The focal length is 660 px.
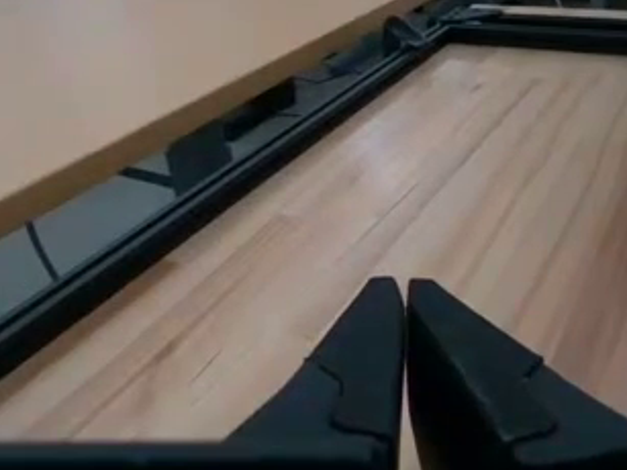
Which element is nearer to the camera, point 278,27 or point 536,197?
point 536,197

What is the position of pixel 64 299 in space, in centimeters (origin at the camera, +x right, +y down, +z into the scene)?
(-13.9, 3.5, 38.2)

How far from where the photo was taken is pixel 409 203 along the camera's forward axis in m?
0.461

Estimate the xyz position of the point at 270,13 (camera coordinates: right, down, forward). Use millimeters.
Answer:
(-55, -288, 849)

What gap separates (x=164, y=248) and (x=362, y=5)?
523 mm

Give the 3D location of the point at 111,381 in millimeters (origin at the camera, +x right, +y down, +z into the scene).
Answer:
(-100, 72, 341)

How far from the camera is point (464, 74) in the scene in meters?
0.680

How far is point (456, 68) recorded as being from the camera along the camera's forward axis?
696mm

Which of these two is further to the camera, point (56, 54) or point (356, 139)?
point (56, 54)

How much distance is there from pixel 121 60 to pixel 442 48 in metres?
0.365

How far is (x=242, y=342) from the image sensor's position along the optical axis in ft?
1.163

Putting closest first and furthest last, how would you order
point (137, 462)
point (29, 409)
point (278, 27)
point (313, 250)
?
point (137, 462)
point (29, 409)
point (313, 250)
point (278, 27)

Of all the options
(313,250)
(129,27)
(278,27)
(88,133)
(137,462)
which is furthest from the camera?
(129,27)

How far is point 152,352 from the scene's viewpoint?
357 millimetres

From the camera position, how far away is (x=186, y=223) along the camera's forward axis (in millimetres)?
454

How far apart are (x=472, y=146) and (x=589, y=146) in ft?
0.298

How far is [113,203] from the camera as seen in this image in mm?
514

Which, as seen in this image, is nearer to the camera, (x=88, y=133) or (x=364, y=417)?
(x=364, y=417)

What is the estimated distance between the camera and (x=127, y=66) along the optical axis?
696mm

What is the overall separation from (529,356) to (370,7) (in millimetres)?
798

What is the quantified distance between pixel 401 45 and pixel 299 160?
0.293 m

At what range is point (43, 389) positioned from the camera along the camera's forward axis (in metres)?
0.343

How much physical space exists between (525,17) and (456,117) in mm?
287
